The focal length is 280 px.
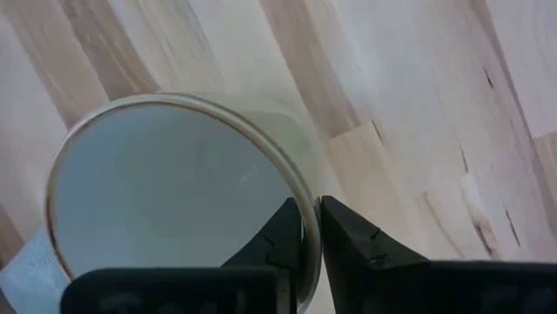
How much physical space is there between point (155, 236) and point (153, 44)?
0.15 metres

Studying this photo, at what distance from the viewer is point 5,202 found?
23.9 centimetres

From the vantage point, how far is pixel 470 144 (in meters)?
0.20

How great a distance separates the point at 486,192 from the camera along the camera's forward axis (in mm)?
200

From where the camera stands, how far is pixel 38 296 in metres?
0.22

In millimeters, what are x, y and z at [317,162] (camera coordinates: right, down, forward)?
(28, 3, 209)

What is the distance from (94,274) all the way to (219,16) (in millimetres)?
202

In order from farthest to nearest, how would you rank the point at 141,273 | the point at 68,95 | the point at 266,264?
1. the point at 68,95
2. the point at 266,264
3. the point at 141,273

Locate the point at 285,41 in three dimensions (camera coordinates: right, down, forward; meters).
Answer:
(0.005, -0.082, 0.198)

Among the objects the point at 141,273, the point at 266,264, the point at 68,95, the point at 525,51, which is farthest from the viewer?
the point at 68,95

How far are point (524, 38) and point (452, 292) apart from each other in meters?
0.22

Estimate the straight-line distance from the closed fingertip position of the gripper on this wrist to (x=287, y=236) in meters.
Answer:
0.04

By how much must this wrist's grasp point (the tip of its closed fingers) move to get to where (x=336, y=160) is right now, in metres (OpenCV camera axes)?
(0.031, -0.017, 0.098)

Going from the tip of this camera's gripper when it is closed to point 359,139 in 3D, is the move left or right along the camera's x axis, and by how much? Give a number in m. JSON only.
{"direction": "right", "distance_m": 0.047}

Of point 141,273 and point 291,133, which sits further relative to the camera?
point 291,133

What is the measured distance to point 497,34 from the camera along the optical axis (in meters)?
0.18

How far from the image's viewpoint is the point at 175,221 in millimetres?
134

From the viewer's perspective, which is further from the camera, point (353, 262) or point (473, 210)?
point (473, 210)

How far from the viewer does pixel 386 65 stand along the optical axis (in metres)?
0.19

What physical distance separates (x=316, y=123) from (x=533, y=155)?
0.15 meters

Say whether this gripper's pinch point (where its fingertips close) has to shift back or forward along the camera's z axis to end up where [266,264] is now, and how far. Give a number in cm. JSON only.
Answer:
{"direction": "back", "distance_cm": 5.0}

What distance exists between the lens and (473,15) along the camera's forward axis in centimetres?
18.4

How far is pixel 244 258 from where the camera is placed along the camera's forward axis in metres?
0.06

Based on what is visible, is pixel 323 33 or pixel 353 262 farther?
pixel 323 33

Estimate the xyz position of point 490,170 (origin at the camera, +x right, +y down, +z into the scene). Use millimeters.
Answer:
(149, 9, 198)

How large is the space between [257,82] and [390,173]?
11.7 centimetres

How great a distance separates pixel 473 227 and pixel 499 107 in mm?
86
